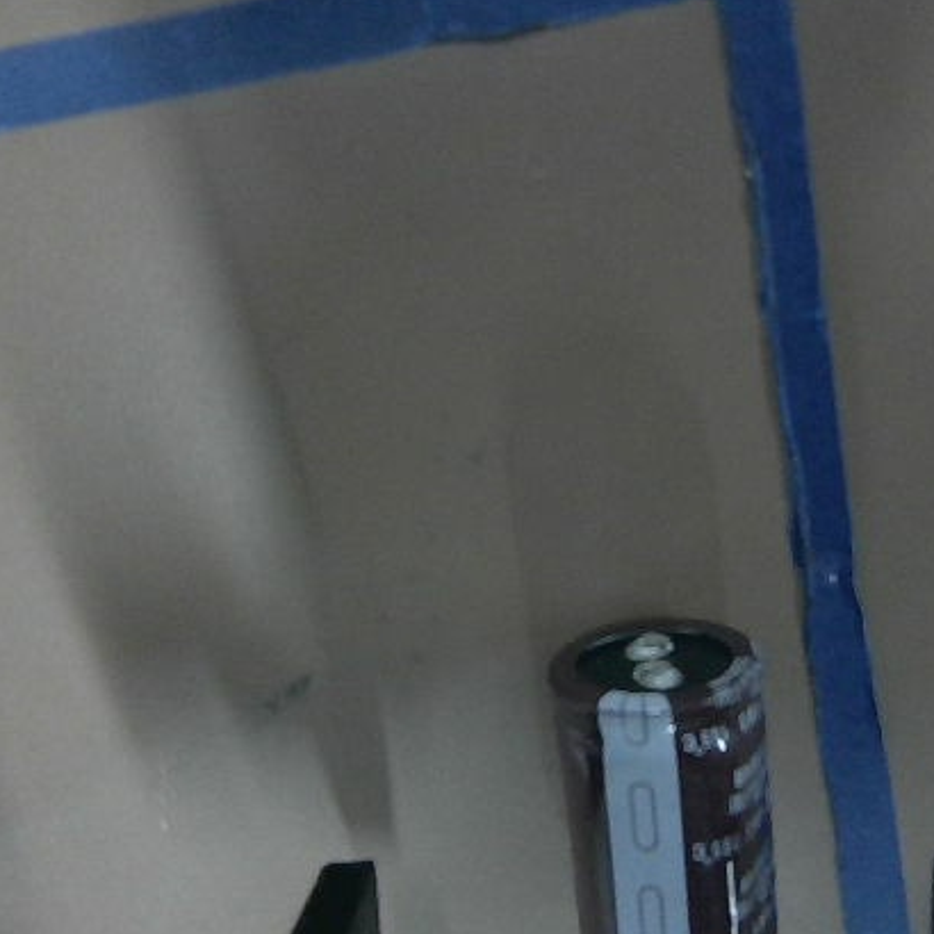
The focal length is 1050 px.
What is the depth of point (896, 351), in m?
0.16
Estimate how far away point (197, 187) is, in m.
0.14
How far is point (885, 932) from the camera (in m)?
0.18
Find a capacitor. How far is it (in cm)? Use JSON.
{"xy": [659, 698], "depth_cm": 13.8}
